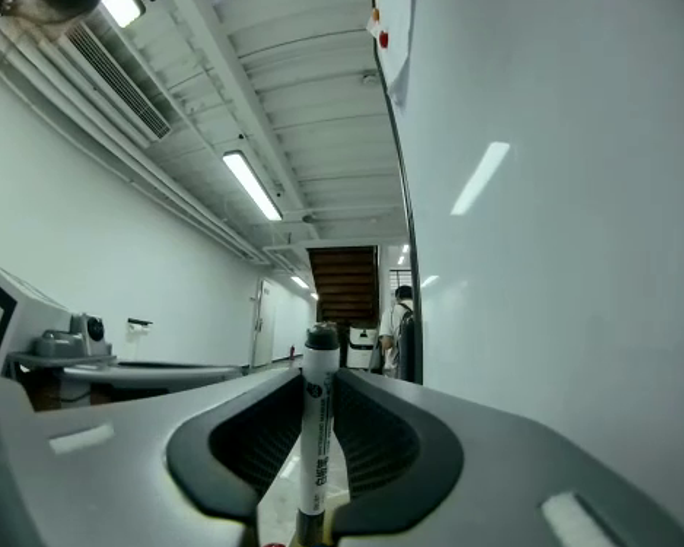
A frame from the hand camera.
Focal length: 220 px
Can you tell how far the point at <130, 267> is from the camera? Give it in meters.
1.66 meters or so.
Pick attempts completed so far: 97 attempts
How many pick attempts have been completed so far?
97 attempts
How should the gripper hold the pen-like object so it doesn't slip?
Grip its barrel firmly but gently
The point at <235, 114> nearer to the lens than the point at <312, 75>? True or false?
false
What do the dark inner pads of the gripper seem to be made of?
Black rubber or soft plastic
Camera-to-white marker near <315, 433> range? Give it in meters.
Approximately 0.10 meters.
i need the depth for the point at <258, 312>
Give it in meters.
I'd estimate 3.65 meters.
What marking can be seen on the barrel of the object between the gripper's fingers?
It has dark printed characters running along its length.
